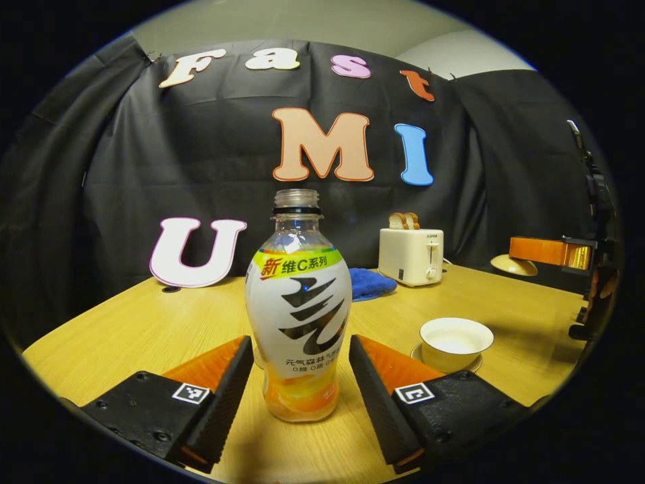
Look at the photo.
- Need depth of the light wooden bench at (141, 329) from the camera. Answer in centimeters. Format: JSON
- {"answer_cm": 24.0}
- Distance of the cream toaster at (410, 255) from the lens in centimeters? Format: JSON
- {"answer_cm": 51.2}
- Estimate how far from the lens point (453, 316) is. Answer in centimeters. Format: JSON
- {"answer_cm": 31.9}
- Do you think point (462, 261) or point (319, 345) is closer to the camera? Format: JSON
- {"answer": "point (319, 345)"}
